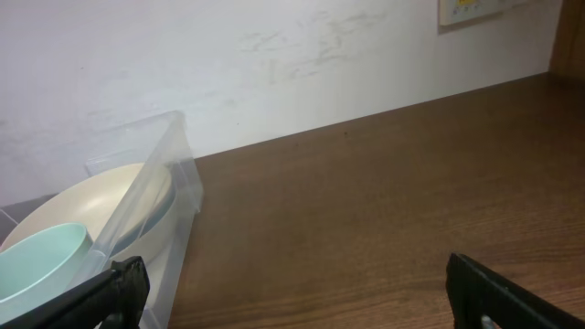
Query: distance gripper fingertips→the teal cup at [41, 260]? Answer in cm. Answer in JSON.
Result: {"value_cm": 24.6}
